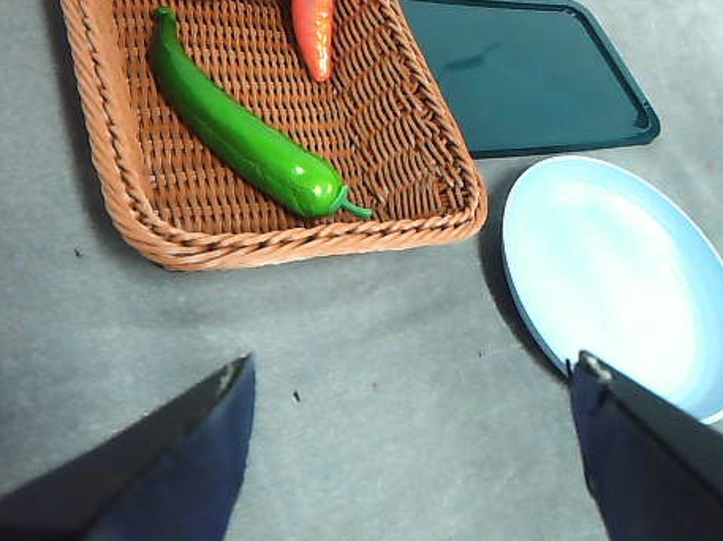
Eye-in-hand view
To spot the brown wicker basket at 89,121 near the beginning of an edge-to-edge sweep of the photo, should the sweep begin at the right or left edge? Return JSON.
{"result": "left"}
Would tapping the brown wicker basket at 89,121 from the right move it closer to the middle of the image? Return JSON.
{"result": "no"}
